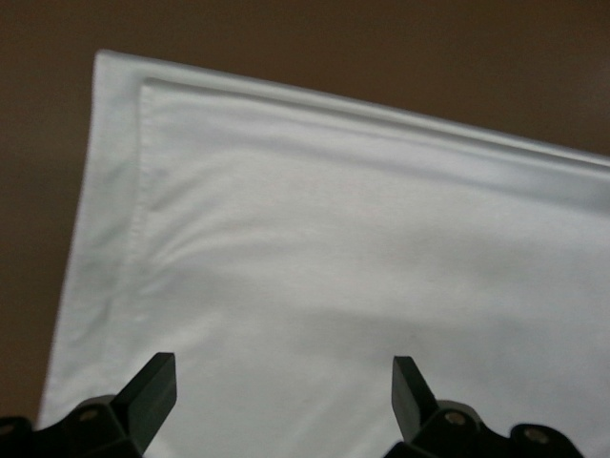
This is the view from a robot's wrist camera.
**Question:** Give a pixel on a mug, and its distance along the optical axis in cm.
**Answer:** Mug not visible

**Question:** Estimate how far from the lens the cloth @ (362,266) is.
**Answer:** 29.5 cm

